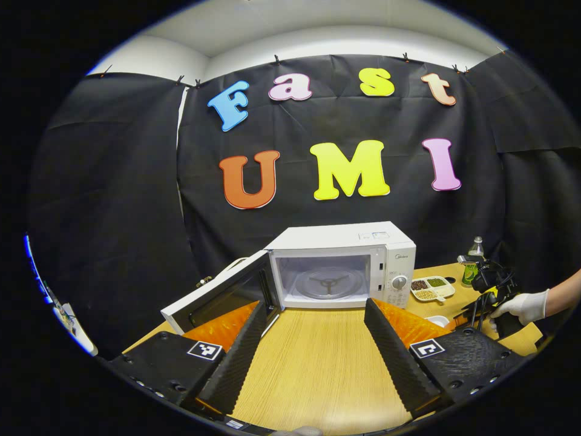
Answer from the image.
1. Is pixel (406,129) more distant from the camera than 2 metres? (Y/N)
N
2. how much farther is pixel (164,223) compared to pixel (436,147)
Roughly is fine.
approx. 0.16 metres
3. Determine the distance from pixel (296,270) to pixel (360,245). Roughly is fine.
approx. 0.31 metres
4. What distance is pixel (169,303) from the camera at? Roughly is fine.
approx. 0.80 metres
